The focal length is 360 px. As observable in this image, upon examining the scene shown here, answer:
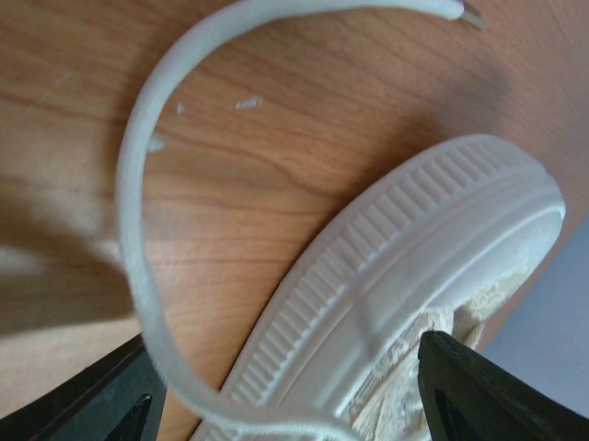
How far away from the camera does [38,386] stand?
0.303 ft

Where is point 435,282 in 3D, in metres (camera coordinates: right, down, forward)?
(0.043, 0.018, 0.107)

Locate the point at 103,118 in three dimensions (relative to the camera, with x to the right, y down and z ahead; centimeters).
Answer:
(-3.6, -2.0, 6.9)

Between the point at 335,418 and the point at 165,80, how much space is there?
4.31 inches

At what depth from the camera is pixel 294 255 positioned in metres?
0.130

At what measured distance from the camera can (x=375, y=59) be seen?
0.337ft

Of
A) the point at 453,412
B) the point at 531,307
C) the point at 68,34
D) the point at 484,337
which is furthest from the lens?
the point at 531,307

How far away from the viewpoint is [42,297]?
3.16 inches

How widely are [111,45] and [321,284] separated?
0.285ft

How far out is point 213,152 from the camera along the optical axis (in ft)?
0.287

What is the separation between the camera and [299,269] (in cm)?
12.6

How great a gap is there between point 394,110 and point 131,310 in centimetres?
10.2

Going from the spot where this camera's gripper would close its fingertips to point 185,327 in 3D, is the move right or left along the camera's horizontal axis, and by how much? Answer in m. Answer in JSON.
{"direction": "left", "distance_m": 0.034}

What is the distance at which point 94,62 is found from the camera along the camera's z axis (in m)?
0.063

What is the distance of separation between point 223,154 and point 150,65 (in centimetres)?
2.6

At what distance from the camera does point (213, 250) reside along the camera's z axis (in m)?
0.104

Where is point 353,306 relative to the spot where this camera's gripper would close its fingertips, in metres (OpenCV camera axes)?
(0.019, -0.008, 0.017)

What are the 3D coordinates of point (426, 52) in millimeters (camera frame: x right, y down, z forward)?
(43, -54, 114)

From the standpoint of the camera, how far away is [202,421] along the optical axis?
0.501 ft

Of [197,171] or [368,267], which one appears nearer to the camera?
[197,171]

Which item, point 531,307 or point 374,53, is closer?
point 374,53

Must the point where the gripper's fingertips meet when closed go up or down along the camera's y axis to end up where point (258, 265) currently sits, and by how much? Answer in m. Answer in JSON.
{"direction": "up", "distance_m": 0.020}

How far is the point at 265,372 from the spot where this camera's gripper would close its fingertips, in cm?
4.1

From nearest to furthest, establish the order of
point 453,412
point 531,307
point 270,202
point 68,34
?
point 68,34
point 453,412
point 270,202
point 531,307

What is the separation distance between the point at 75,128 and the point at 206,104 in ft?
0.088

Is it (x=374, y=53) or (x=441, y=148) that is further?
(x=441, y=148)

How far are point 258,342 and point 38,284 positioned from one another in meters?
0.076
